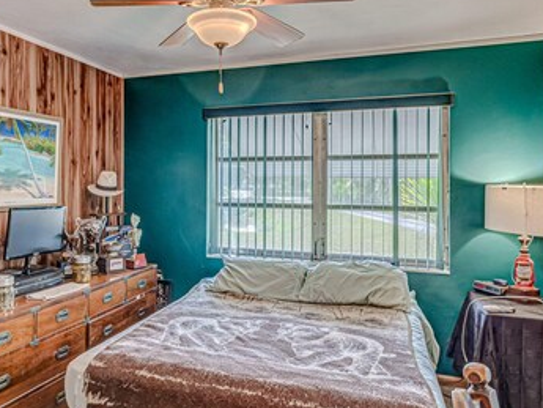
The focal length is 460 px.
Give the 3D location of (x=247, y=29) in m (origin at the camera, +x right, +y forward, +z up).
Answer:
(-0.12, 2.11, 0.82)

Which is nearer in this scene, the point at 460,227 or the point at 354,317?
the point at 354,317

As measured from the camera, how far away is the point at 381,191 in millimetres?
3991

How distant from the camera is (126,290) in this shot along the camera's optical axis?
11.7 ft

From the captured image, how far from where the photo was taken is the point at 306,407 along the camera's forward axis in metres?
2.03

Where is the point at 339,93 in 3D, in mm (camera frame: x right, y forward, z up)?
(562, 4024, 961)

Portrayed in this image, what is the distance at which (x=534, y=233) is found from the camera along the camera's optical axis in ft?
10.7

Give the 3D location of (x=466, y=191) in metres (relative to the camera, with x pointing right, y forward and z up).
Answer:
(1.47, 3.82, 0.12)

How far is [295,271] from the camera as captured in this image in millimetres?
3595

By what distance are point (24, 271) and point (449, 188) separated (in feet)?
10.5

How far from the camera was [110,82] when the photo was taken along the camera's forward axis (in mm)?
4277

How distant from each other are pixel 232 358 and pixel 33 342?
3.98ft

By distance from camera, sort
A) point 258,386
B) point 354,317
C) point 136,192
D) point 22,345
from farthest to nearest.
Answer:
point 136,192, point 354,317, point 22,345, point 258,386

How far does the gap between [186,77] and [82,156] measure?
125cm

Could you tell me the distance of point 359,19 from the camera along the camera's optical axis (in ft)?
10.2

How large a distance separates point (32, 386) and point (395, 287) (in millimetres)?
2414

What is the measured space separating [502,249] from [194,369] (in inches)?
105

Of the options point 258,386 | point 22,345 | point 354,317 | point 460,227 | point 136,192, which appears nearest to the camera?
point 258,386

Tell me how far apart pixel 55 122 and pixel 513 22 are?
3.43 meters

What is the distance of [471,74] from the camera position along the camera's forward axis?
3.76 metres

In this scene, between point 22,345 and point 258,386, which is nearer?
point 258,386

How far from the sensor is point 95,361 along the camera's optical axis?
2.23 meters

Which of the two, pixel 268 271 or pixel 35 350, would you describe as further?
pixel 268 271
